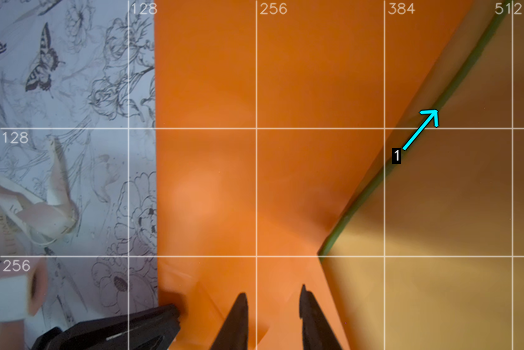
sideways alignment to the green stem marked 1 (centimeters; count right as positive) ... +10
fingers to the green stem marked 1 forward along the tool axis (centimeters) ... 7
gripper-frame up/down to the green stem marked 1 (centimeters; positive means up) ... +7
